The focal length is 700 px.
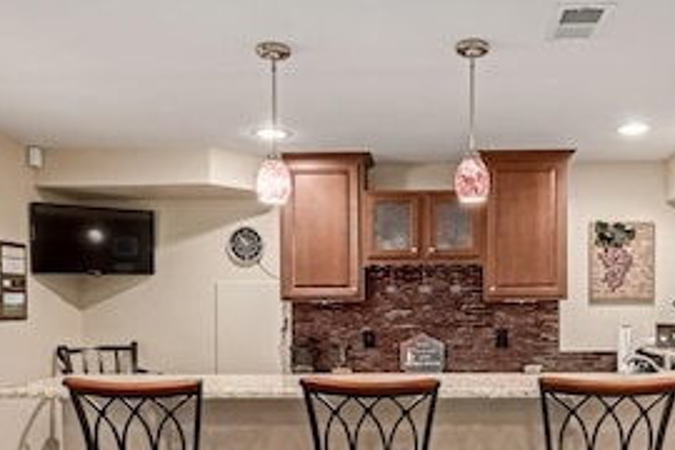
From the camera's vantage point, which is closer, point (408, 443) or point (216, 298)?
point (408, 443)

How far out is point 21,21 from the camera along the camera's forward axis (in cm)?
285

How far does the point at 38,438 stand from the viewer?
4.67 m

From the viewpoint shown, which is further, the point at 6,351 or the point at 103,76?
the point at 6,351

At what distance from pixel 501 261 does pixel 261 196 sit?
2192 mm

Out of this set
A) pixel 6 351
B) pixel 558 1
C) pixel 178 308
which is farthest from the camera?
pixel 178 308

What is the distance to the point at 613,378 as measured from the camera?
2.05 m

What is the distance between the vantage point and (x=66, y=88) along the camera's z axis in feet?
12.0

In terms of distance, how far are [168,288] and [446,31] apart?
327cm

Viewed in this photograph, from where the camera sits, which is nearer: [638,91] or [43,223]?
[638,91]

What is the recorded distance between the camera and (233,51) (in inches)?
120

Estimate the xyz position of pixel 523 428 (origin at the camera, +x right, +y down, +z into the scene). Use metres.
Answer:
(0.74, 0.81, 2.61)

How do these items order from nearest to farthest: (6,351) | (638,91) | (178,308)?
(638,91), (6,351), (178,308)

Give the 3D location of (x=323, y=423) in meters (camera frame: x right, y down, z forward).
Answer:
(-0.04, 0.79, 2.70)

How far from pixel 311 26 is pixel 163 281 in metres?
3.04

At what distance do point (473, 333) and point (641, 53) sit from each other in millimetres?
2551

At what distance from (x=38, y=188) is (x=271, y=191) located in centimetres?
260

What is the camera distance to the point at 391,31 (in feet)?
9.01

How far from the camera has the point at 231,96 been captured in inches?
145

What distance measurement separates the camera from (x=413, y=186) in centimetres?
503

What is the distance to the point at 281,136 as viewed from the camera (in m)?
4.40

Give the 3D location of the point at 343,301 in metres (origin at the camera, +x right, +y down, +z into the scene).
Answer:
(0.07, 0.55, 4.97)

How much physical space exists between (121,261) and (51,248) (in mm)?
446
